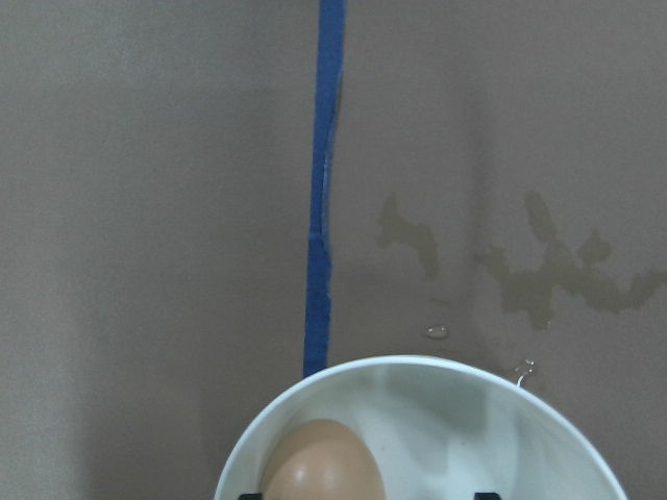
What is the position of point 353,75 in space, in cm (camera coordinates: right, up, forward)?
(0.7, 6.4, 17.6)

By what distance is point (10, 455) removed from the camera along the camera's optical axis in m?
0.219

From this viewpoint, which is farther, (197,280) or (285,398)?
(197,280)

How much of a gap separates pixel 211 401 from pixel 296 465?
0.054 metres

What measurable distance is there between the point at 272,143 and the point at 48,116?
10.1 cm

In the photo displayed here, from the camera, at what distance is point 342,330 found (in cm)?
18.2

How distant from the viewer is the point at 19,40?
20.7 cm

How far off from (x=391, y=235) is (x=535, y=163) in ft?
0.178

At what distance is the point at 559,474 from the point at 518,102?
121mm

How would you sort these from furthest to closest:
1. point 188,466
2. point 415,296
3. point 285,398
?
point 188,466 → point 415,296 → point 285,398

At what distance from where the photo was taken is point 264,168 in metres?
0.185

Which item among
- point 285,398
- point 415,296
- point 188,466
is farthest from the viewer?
point 188,466

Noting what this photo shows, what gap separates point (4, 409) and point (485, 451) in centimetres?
20.8

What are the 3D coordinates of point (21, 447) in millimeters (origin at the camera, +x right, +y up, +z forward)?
(-141, -88, 218)

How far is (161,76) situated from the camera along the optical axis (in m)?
0.193

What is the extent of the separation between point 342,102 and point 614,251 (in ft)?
0.349

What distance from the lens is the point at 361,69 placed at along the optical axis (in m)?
0.175

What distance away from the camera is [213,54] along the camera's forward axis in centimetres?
18.7

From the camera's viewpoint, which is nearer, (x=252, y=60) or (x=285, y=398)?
(x=285, y=398)

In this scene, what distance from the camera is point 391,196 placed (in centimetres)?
17.5

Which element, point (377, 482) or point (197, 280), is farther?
point (197, 280)

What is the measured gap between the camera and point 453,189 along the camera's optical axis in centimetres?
17.0

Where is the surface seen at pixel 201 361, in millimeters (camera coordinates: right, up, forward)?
(-53, -44, 195)
